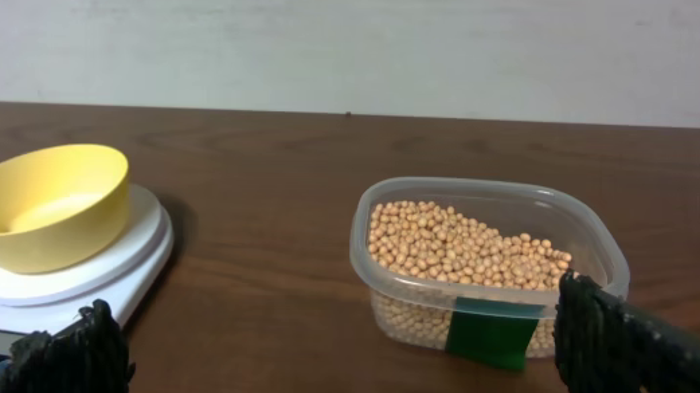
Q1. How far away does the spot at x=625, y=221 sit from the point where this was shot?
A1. I'd say 41.9 centimeters.

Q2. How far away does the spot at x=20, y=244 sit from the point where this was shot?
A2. I'd say 26.3 centimeters.

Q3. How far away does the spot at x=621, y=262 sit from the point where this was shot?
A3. I'd say 25.8 centimeters.

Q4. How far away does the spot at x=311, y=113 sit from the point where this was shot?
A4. I'd say 62.2 centimeters.

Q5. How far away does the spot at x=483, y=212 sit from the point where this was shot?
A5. I'd say 33.3 centimeters.

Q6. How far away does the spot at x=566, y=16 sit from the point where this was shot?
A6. I'd say 52.8 centimeters.

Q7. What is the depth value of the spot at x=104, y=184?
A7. I'd estimate 34.3 centimeters.

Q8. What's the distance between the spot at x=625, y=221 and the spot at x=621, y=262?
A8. Close to 19.0 centimeters.

